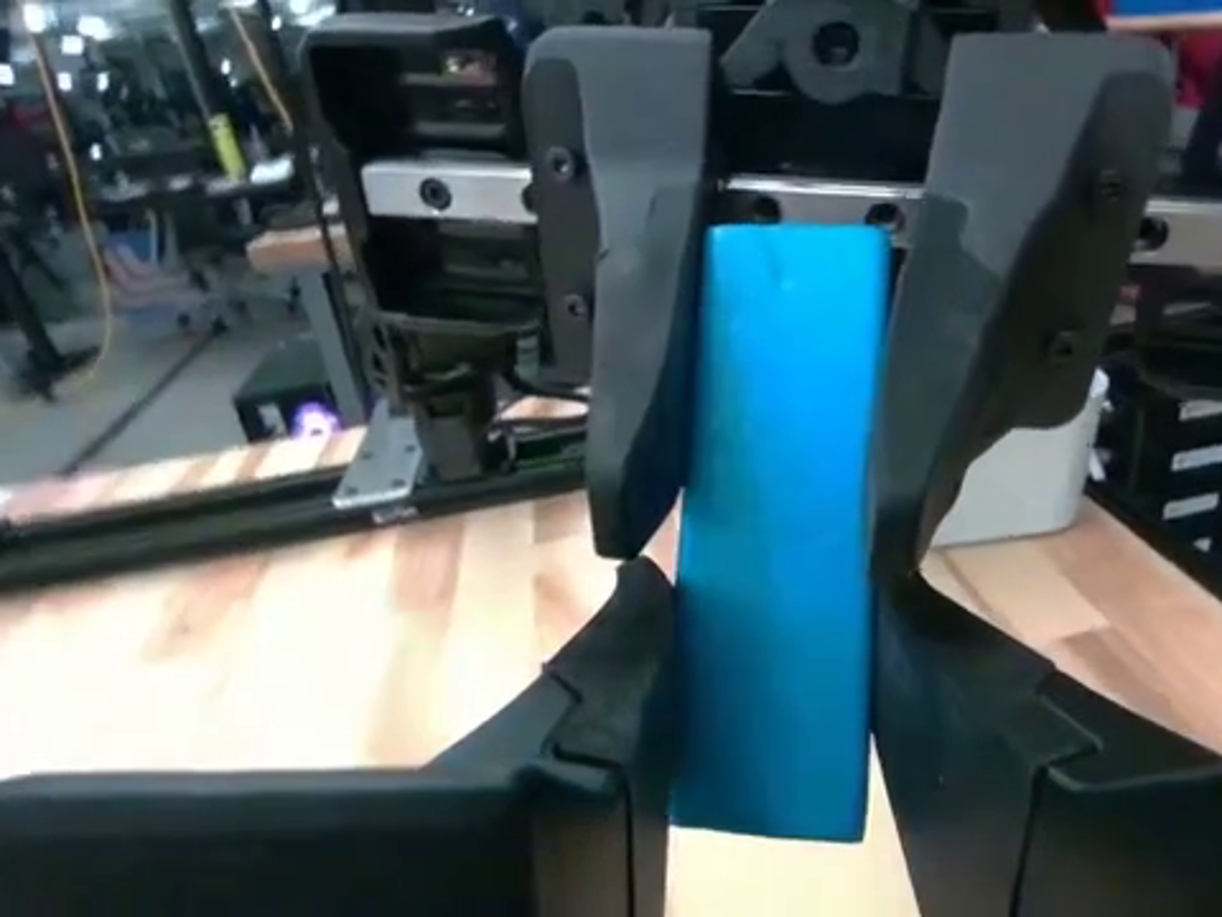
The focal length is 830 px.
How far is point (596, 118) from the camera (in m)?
0.118
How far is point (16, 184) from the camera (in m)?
3.783
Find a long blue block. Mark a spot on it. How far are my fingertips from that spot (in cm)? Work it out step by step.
Where the fingertips would meet: pixel (765, 610), depth ~ 11.0 cm
Long blue block: pixel (780, 523), depth ~ 10.0 cm
Forward = object depth - fingertip depth = 10.0 - 11.0 = -1.0 cm
Right of the fingertips ~ 0.1 cm
Down from the fingertips ~ -1.2 cm
Distance = sqrt(forward**2 + right**2 + down**2) = sqrt((-1.0)**2 + 0.1**2 + (-1.2)**2) = 1.6 cm
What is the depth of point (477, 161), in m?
0.151
